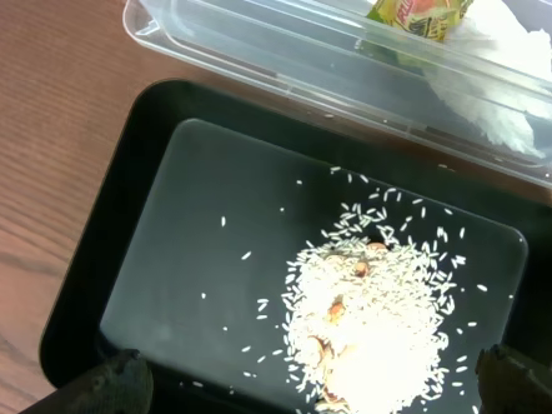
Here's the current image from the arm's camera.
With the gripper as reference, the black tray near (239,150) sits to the left.
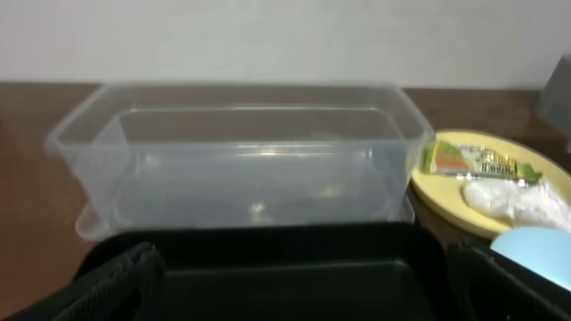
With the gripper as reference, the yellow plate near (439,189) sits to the right.
